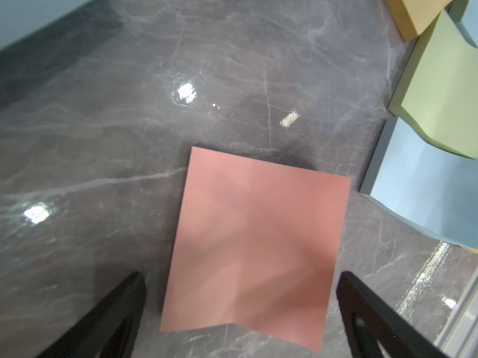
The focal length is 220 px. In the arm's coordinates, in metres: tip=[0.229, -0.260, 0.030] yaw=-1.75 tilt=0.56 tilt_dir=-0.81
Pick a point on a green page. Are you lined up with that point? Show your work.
Green page: at (456, 86)
Going straight down, the gripper lands at: (241, 280)
Error right in the image ≈ 0.164 m
Error up in the image ≈ 0.097 m
Image right, in the arm's axes = (cos(yaw), sin(yaw)) = (cos(-1.75), sin(-1.75)) = (-0.178, -0.984)
Image up, in the arm's axes = (-sin(yaw), cos(yaw)) = (0.984, -0.178)
Move = error right × image right + error up × image up = 0.164 × (-0.178, -0.984) + 0.097 × (0.984, -0.178) = (0.066, -0.179) m
Target = tip + move = (0.229, -0.260) + (0.066, -0.179) = (0.295, -0.439) m
Length of the move = √(0.066² + (-0.179)²) = 0.191 m
Lined up (within 0.02 m)? 0.191 ≥ 0.02, so no
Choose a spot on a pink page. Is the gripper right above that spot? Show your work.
Pink page: at (261, 221)
Going straight down, the gripper lands at: (241, 280)
Error right in the image ≈ 0.009 m
Error up in the image ≈ 0.024 m
Image right, in the arm's axes = (cos(yaw), sin(yaw)) = (cos(-1.75), sin(-1.75)) = (-0.178, -0.984)
Image up, in the arm's axes = (-sin(yaw), cos(yaw)) = (0.984, -0.178)
Move = error right × image right + error up × image up = 0.009 × (-0.178, -0.984) + 0.024 × (0.984, -0.178) = (0.022, -0.013) m
Target = tip + move = (0.229, -0.260) + (0.022, -0.013) = (0.251, -0.273) m
Length of the move = √(0.022² + (-0.013)²) = 0.026 m
Lined up (within 0.02 m)? 0.026 ≥ 0.02, so no
